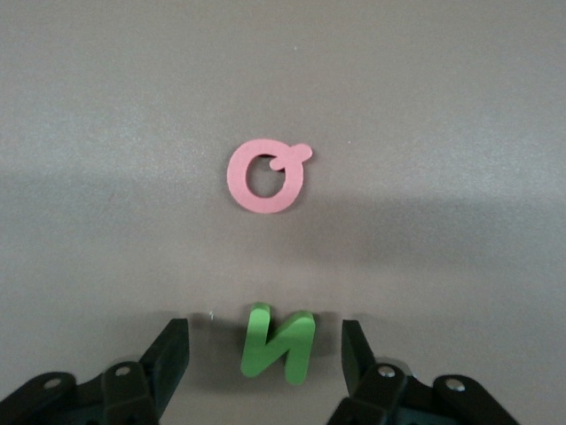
1. What is the direct line distance between the spot at (244,232) and the pink letter at (266,177)?
0.027 m
2. What distance separates the spot at (25,351) from the spot at (513,96)?
0.255 m
3. Find a small chunky green letter. Give the pixel, then the depth in meters.
(279,341), 0.153 m
